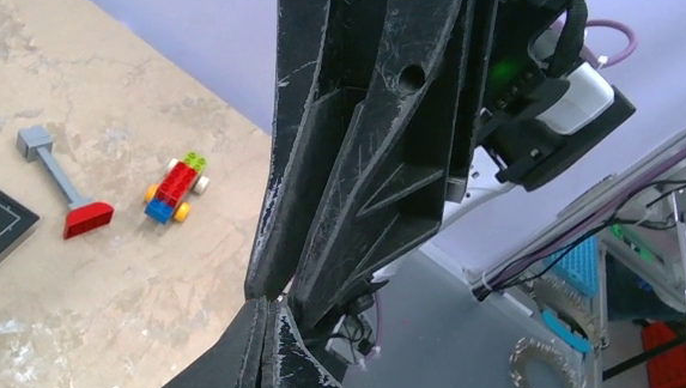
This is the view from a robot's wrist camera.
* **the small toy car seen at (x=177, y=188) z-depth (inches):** 26
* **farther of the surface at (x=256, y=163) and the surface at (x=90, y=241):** surface at (x=256, y=163)
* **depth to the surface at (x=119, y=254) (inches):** 25
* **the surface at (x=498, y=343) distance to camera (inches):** 36
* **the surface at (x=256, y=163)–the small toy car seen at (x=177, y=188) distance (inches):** 9
